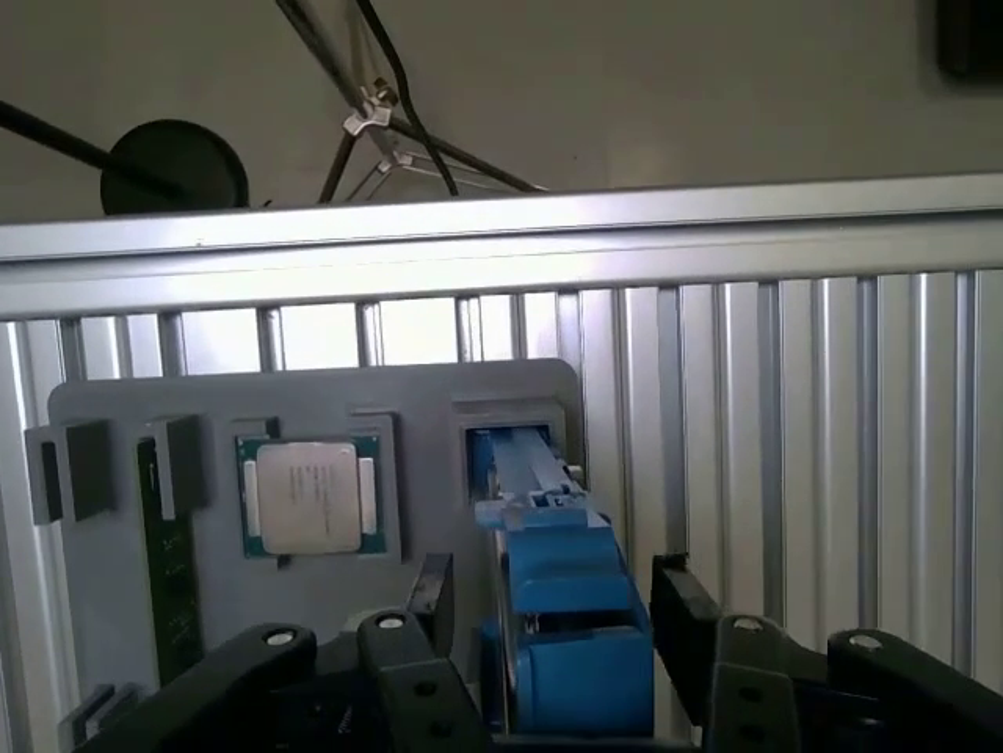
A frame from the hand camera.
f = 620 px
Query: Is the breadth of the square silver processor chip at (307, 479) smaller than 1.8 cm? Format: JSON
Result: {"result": false}
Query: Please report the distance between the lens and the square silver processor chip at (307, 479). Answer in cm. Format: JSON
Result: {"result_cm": 23.0}
